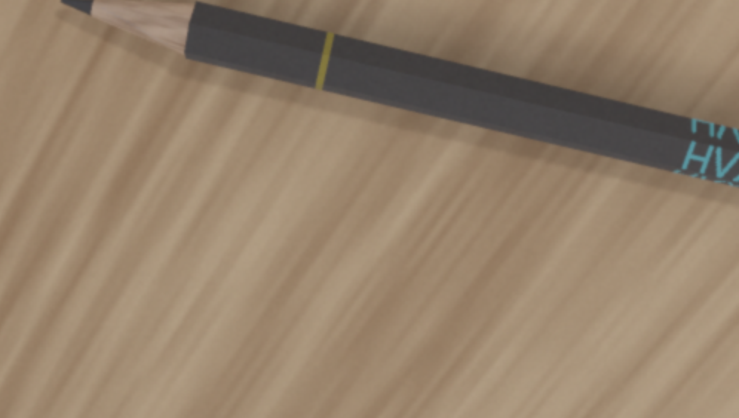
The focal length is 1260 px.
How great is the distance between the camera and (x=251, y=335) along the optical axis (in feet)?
0.683

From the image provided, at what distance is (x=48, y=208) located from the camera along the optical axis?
7.87 inches

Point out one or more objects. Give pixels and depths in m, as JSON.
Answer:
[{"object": "pencil", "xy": [567, 117], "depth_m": 0.182}]

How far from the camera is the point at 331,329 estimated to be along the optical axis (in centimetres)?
20.7

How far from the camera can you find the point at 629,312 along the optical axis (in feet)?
0.668

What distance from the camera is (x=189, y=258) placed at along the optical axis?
203 mm

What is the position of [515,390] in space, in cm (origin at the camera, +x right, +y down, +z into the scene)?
(2.5, 3.1, 21.1)

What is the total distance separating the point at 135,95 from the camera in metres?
0.192

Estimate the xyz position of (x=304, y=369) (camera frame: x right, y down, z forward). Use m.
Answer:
(-0.011, 0.027, 0.210)

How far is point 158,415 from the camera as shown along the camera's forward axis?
0.215 metres

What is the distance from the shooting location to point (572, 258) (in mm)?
200
